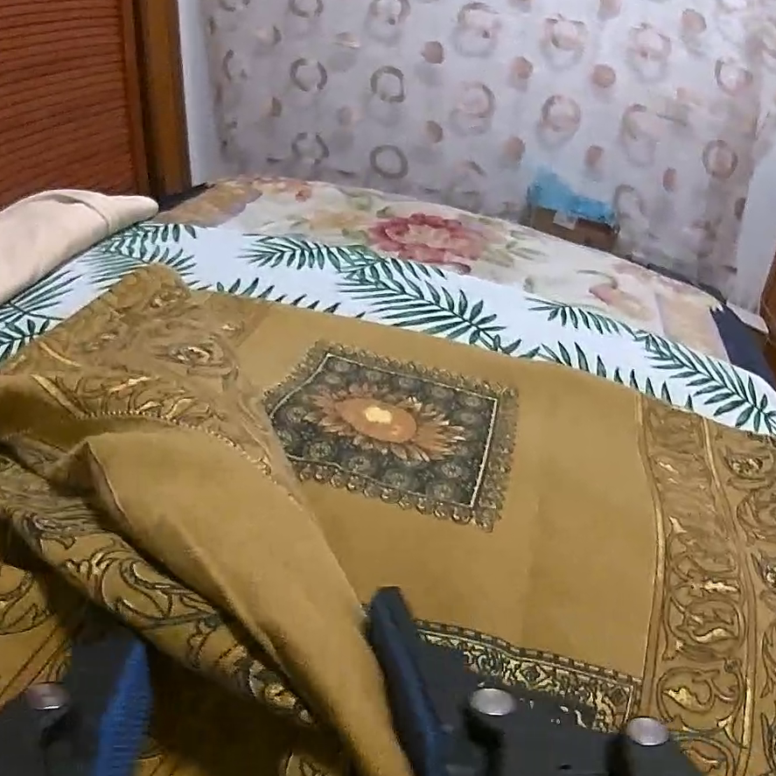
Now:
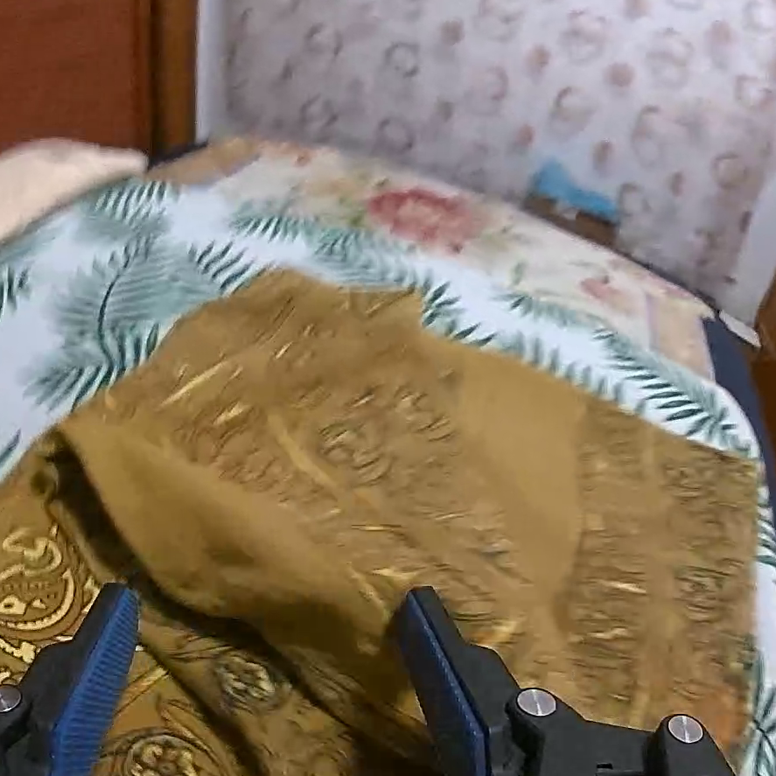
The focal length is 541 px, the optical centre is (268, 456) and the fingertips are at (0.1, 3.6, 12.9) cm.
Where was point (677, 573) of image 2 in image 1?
[760, 566]
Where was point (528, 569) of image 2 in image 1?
[624, 580]
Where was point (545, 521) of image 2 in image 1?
[631, 529]
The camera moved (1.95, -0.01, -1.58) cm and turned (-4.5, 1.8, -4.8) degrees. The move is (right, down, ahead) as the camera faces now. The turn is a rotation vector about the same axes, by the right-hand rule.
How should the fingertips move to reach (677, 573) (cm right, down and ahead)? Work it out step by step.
Match in image 1: (760, 566)
Lens distortion: too large to triangulate
Estimated depth ≈ 16.2 cm
Right of the camera ≈ 15.9 cm
Down from the camera ≈ 4.6 cm
From the fingertips = (right, down, depth) − fingertips = (15.9, 4.6, 16.2) − (0.1, 3.6, 12.9) = (15.8, 1.0, 3.3) cm
If I closed now, would that point be between the fingertips? no
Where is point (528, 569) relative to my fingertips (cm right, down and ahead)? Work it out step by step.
Match in image 1: (624, 580)
Lens distortion: too large to triangulate
Estimated depth ≈ 17.4 cm
Right of the camera ≈ 9.3 cm
Down from the camera ≈ 4.0 cm
From the fingertips = (right, down, depth) − fingertips = (9.3, 4.0, 17.4) − (0.1, 3.6, 12.9) = (9.2, 0.4, 4.5) cm
If I closed now, would that point be between the fingertips? no
